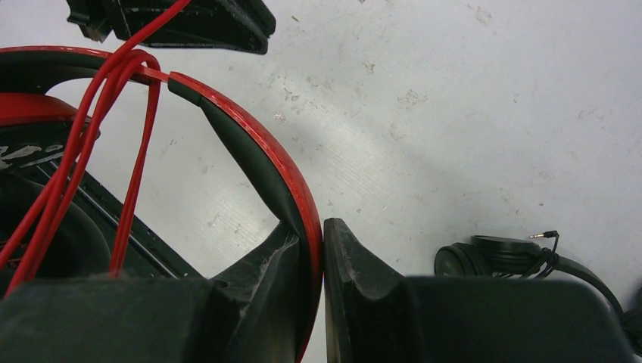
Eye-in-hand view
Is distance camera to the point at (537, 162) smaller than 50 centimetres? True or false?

true

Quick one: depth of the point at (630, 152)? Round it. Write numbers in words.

thirty-nine centimetres

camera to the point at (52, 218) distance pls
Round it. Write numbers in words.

thirteen centimetres

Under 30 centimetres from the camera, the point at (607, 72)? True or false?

false

